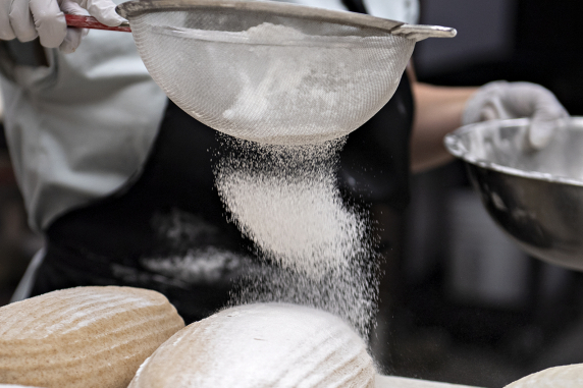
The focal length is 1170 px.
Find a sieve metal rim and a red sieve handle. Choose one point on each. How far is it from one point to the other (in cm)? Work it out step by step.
Sieve metal rim: at (254, 8), depth ≈ 85.2 cm
Red sieve handle: at (68, 19), depth ≈ 92.8 cm
Difference across the image ≈ 14.9 cm
Depth difference = 92.8 − 85.2 = 7.6 cm
Distance = √(difference across the image² + depth difference²) = √(14.9² + 7.6²) = 16.7 cm
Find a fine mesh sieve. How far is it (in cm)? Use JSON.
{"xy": [272, 64], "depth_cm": 88.5}
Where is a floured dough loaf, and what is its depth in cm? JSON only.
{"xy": [249, 379], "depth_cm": 83.2}
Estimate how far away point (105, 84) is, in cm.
109.7
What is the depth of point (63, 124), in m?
1.138
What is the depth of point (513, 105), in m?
1.286
